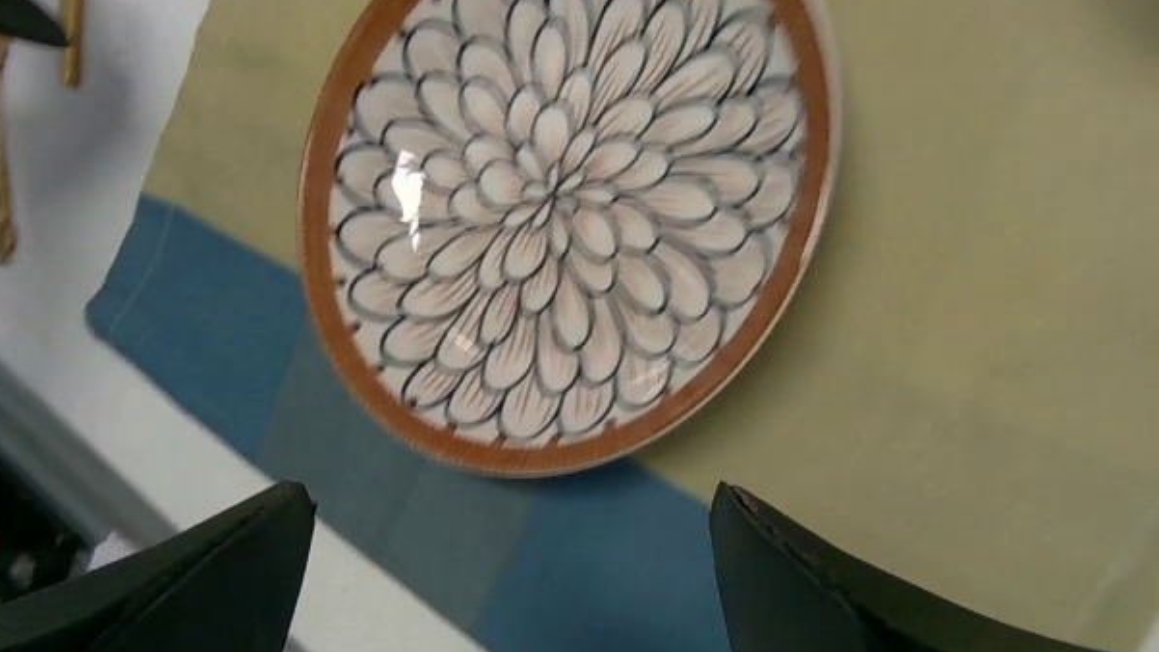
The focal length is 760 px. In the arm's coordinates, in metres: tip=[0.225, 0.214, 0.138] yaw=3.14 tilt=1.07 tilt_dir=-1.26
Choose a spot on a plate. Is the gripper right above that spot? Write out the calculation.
Plate: pixel (573, 141)
Spot straight below the gripper: (700, 498)
Error right in the image ≈ -0.043 m
Error up in the image ≈ 0.131 m
Image right, in the arm's axes = (cos(yaw), sin(yaw)) = (cos(3.14), sin(3.14)) = (-1.000, 0.002)
Image up, in the arm's axes = (-sin(yaw), cos(yaw)) = (-0.002, -1.000)
Move = error right × image right + error up × image up = -0.043 × (-1.000, 0.002) + 0.131 × (-0.002, -1.000) = (0.043, -0.131) m
Goal = tip + move = (0.225, 0.214) + (0.043, -0.131) = (0.268, 0.083) m
Length of the move = √(0.043² + (-0.131)²) = 0.138 m
Lined up (within 0.02 m)? 0.138 ≥ 0.02, so no
